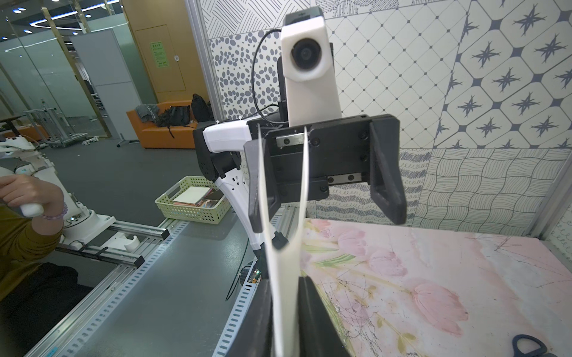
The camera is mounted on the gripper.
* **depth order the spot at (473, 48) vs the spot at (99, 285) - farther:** The spot at (99, 285)
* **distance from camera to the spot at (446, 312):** 47 cm
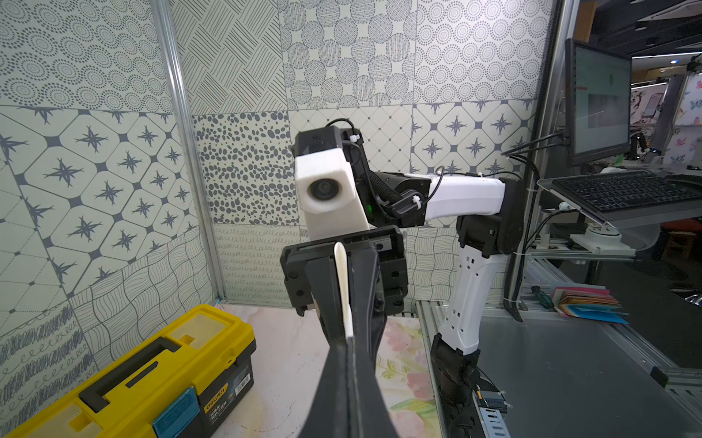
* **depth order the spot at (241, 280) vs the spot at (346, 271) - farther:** The spot at (241, 280)
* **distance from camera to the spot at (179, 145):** 78 cm
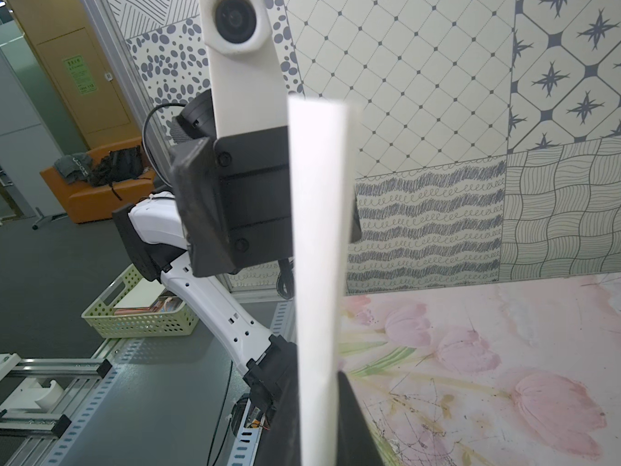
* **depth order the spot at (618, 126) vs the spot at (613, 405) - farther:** The spot at (618, 126)
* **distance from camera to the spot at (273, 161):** 17 cm
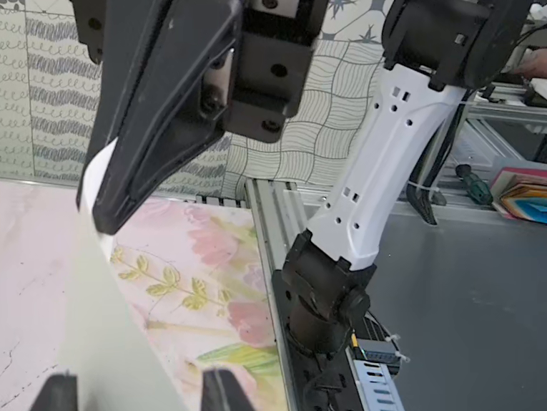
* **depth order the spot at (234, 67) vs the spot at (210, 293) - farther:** The spot at (210, 293)
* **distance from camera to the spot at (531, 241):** 95 cm
